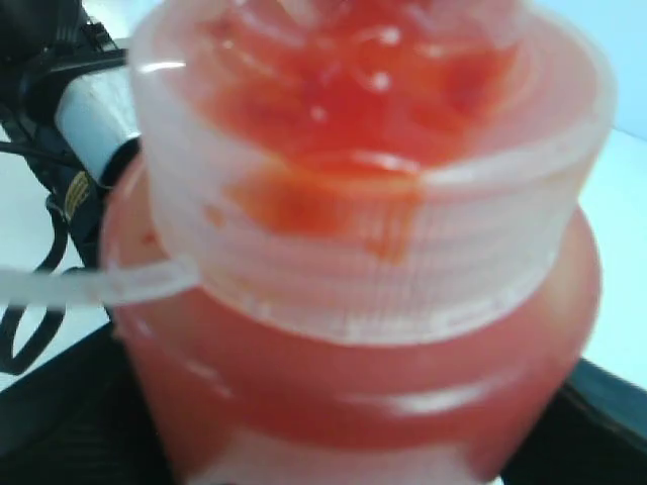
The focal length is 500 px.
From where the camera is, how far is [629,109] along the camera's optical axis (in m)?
0.530

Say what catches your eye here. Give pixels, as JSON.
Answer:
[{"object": "cap", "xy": [374, 172]}]

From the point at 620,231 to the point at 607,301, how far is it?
9.6 centimetres

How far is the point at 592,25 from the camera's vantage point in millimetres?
525

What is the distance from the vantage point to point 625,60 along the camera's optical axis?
1.682 ft

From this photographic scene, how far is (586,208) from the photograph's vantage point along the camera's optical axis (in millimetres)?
440

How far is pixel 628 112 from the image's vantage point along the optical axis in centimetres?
53.3

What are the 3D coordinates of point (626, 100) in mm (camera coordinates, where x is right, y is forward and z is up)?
(319, 529, 128)

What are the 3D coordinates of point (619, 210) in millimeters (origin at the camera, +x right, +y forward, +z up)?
(257, 436, 10)

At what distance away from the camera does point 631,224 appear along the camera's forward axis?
0.416 metres

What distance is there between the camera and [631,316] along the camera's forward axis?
1.076ft

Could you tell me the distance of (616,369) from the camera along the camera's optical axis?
11.51 inches
